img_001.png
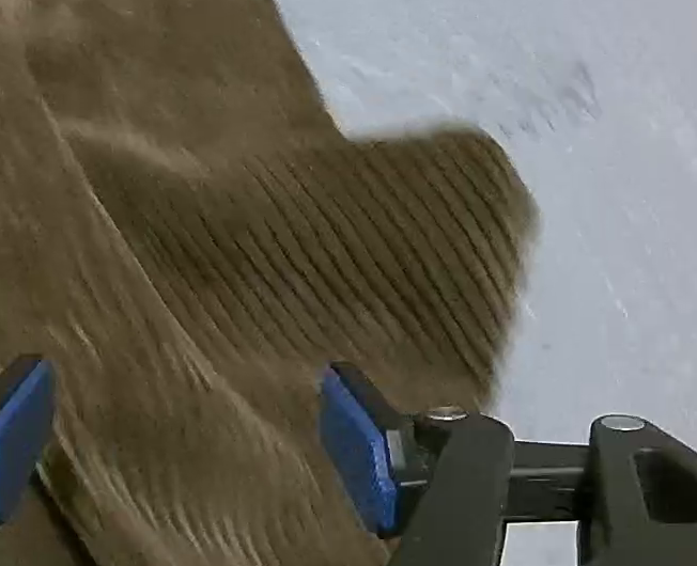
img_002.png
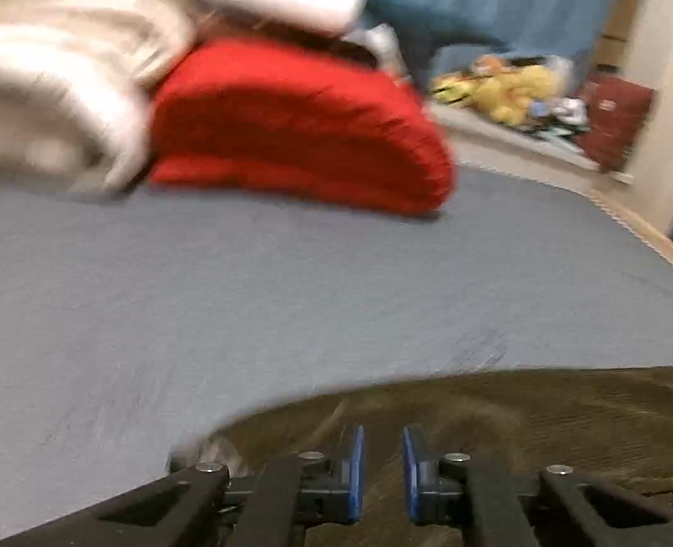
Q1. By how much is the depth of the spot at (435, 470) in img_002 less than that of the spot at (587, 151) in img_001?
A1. 26.9 cm

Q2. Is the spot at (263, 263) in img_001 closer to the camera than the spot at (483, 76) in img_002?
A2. yes

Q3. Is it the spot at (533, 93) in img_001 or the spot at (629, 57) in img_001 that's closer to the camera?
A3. the spot at (533, 93) in img_001

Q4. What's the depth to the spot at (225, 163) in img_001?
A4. ~28.0 cm

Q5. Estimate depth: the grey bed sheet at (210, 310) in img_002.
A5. ~55.0 cm

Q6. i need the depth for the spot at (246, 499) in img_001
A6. ~19.7 cm

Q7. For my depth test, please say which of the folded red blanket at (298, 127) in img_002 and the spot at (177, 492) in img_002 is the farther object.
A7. the folded red blanket at (298, 127) in img_002

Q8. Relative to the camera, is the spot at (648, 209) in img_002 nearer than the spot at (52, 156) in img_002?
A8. no

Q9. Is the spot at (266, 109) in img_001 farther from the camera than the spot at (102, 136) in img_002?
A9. no

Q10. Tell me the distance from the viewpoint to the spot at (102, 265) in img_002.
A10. ~58.6 cm

